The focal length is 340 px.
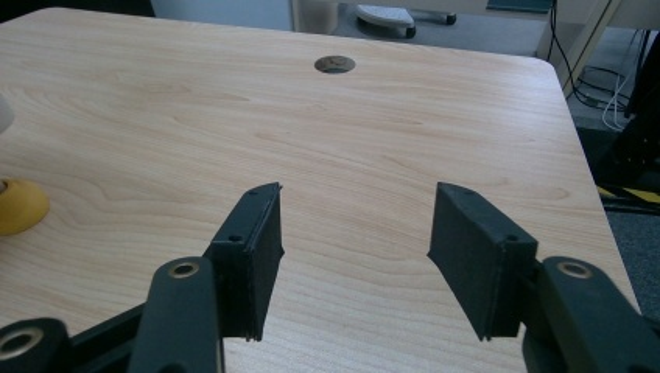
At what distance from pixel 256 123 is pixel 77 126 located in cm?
17.3

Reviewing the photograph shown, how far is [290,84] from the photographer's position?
0.370m

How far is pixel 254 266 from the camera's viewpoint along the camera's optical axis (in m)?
0.073

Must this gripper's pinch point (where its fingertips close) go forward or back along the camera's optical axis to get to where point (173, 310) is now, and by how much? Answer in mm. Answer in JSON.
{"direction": "back", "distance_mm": 56}

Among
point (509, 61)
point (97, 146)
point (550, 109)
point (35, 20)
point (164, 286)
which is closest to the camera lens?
point (164, 286)

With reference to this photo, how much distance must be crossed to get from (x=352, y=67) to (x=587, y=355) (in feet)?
1.261

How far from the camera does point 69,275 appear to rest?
0.209 metres

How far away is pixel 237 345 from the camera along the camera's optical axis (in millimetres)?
178

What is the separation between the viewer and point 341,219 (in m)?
0.236

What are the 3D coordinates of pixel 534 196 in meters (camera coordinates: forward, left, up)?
(0.248, -0.151, -0.008)

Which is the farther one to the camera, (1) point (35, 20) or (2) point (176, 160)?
(1) point (35, 20)

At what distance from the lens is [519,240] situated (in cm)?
7.1

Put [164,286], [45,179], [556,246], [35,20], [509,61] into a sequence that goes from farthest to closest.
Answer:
[35,20]
[509,61]
[45,179]
[556,246]
[164,286]

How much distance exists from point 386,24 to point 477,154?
178.3 centimetres

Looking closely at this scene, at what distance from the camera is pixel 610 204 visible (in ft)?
3.304

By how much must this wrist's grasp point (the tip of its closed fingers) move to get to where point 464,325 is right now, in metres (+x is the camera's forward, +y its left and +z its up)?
(0.071, -0.065, -0.069)

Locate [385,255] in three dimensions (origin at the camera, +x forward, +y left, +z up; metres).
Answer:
(0.215, -0.035, -0.044)

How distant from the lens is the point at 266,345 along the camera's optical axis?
177 mm

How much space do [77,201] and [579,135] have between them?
4.810 feet

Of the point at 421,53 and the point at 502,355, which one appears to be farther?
the point at 421,53

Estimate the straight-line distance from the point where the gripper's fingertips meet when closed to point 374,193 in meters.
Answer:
0.143

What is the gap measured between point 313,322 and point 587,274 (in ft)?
0.481

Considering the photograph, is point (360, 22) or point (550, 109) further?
point (360, 22)

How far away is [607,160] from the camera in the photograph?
3.641 ft

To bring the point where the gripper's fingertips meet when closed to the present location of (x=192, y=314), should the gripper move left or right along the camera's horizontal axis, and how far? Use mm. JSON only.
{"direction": "left", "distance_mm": 31}

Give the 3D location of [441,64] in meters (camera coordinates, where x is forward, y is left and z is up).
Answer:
(0.398, -0.132, 0.144)
